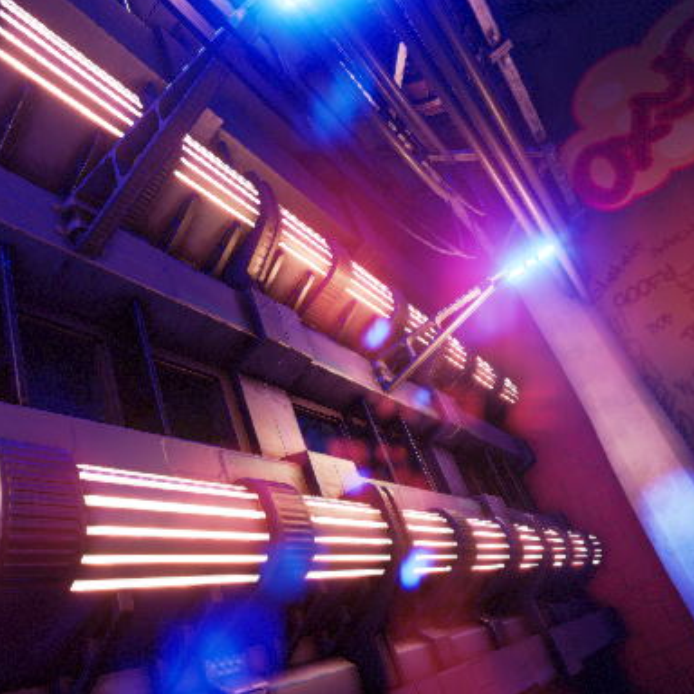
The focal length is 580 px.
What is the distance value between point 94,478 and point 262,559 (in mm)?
1312

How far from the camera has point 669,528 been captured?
7.65 meters

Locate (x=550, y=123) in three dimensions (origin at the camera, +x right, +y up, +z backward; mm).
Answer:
(5264, 5537, -15383)

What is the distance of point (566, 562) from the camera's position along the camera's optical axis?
1031 cm

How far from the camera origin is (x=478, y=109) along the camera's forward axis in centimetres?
715

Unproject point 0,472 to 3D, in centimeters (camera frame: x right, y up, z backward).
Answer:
(-157, -60, -273)

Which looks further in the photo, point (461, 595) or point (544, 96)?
point (544, 96)

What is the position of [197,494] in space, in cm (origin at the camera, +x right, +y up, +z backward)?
(-96, -98, -376)

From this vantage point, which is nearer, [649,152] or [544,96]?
[649,152]

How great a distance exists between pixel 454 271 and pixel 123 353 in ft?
45.6

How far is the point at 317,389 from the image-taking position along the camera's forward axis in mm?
8059

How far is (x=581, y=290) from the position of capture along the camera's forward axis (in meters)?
10.4

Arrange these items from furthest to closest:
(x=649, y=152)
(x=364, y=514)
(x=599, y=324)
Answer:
(x=649, y=152) > (x=599, y=324) > (x=364, y=514)

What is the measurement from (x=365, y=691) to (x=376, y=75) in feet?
24.9

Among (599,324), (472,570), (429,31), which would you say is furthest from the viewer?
(599,324)

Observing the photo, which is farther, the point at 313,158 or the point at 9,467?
the point at 313,158

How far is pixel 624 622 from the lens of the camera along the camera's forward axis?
40.4 ft

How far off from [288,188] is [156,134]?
6625 millimetres

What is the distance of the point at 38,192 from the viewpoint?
5367 millimetres

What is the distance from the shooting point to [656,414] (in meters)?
9.25

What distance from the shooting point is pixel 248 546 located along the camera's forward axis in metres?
3.87

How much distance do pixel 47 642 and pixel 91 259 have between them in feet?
10.8

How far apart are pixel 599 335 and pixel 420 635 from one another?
7305mm
